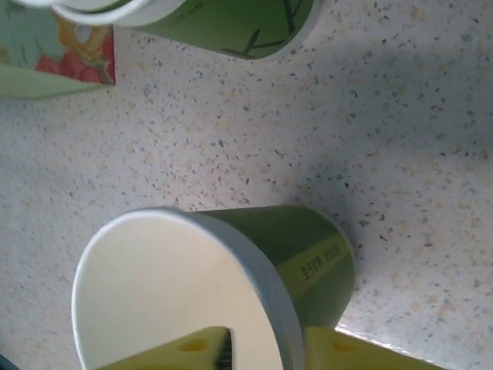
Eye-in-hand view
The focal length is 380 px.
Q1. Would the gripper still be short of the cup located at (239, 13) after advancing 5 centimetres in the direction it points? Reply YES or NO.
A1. YES

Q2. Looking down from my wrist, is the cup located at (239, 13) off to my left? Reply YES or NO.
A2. YES

